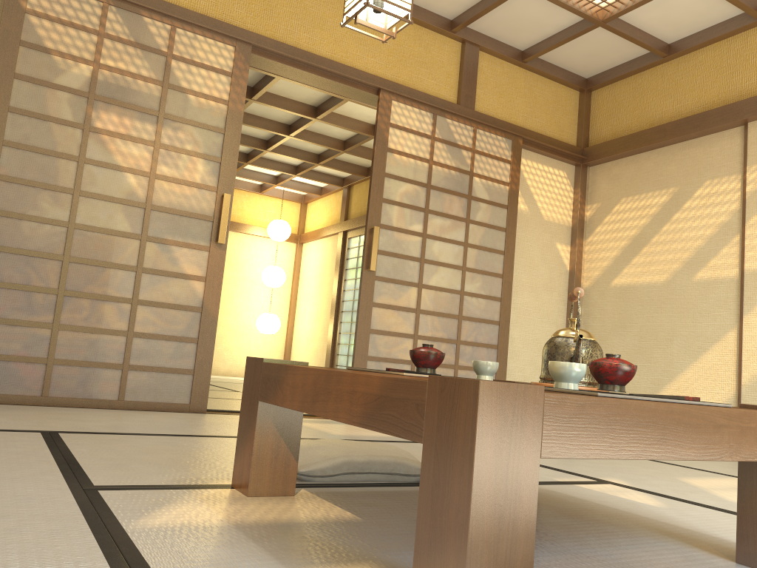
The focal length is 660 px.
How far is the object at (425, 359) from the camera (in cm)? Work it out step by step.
Opposite edges: (409, 355), (444, 355)
Real span: about 9.7 cm
Span in the image = 444 - 409 = 35 px
Depth = focal length * real span / span in the image = 660 * 9.7 / 35 = 182.9 cm
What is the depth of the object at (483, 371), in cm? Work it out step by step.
Opposite edges: (472, 366), (498, 366)
Real span: about 7.3 cm
Span in the image = 498 - 472 = 26 px
Depth = focal length * real span / span in the image = 660 * 7.3 / 26 = 185.3 cm
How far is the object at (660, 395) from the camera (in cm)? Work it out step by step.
Opposite edges: (630, 393), (684, 396)
Real span: about 10.7 cm
Span in the image = sqrt((684 - 630)^2 + (396 - 393)^2) = 54 px
Depth = focal length * real span / span in the image = 660 * 10.7 / 54 = 130.8 cm
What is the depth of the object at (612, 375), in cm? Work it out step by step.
Opposite edges: (588, 367), (637, 367)
Real span: about 10.5 cm
Span in the image = 637 - 588 = 49 px
Depth = focal length * real span / span in the image = 660 * 10.5 / 49 = 141.4 cm
